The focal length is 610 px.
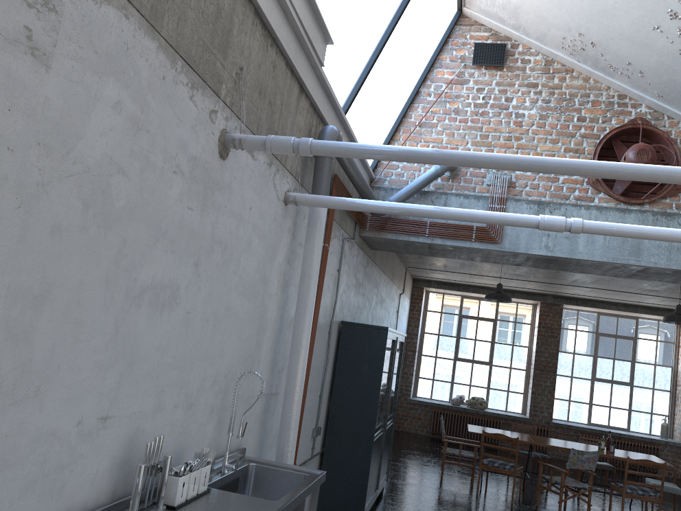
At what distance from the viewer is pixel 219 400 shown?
12.7 ft

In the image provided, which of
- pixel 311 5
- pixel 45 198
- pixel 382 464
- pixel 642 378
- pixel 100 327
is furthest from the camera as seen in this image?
pixel 642 378

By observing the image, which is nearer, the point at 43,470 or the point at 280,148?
the point at 43,470

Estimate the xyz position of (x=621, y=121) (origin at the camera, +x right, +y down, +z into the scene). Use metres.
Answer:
(3.47, -1.65, 7.53)

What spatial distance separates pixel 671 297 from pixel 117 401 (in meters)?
12.7

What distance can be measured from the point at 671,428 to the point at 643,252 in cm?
990

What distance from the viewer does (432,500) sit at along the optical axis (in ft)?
28.6

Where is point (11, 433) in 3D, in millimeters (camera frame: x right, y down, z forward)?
(-1125, 606, 2076)

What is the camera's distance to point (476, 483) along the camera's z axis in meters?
10.3

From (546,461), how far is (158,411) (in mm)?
9662

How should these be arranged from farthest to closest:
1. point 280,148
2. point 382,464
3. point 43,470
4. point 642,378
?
1. point 642,378
2. point 382,464
3. point 280,148
4. point 43,470

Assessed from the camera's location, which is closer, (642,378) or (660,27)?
(660,27)

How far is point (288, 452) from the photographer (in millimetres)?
4627

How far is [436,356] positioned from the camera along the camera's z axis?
1629 centimetres

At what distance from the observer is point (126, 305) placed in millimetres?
2689

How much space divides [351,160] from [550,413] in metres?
11.4

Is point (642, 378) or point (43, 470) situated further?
point (642, 378)

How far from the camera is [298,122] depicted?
482cm

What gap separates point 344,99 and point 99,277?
4055 mm

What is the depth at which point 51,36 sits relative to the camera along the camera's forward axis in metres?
2.05

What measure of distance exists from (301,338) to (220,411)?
1.03 meters

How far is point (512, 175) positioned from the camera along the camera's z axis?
7683 mm

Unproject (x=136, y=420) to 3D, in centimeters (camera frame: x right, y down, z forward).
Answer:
(-97, 78, 288)
